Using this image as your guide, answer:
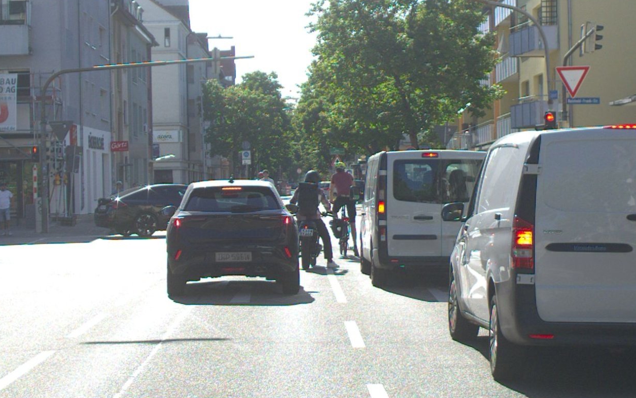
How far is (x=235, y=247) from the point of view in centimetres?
2286

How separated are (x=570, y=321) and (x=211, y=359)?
147 inches

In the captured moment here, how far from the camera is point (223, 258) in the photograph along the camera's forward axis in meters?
23.0

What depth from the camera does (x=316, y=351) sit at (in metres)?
15.4

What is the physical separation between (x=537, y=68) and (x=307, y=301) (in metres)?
56.5

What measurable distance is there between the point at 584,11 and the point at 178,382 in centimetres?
5409

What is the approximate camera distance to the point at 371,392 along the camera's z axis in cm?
1247

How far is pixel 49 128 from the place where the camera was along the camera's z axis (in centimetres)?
6518

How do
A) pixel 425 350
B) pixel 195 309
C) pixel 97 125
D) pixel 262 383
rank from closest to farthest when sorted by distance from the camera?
pixel 262 383, pixel 425 350, pixel 195 309, pixel 97 125

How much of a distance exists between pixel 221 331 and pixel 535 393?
5.61m

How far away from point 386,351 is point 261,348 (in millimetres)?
1143

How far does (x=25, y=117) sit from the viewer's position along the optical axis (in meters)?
62.9

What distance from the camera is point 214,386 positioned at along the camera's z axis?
12.8 metres

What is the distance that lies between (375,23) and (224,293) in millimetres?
52886

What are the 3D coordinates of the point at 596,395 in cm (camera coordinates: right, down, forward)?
(197, 138, 1247)

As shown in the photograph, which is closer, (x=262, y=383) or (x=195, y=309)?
(x=262, y=383)

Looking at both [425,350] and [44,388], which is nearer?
[44,388]

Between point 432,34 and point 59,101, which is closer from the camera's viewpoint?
point 59,101

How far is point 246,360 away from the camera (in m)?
14.7

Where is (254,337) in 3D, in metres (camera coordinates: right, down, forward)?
(-0.61, 1.31, 16.78)

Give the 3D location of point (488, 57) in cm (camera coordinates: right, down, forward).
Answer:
(725, -599, 7520)

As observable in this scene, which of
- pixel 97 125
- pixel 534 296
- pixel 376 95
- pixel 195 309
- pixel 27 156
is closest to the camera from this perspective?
pixel 534 296

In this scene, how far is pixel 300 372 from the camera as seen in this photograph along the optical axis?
13878 millimetres
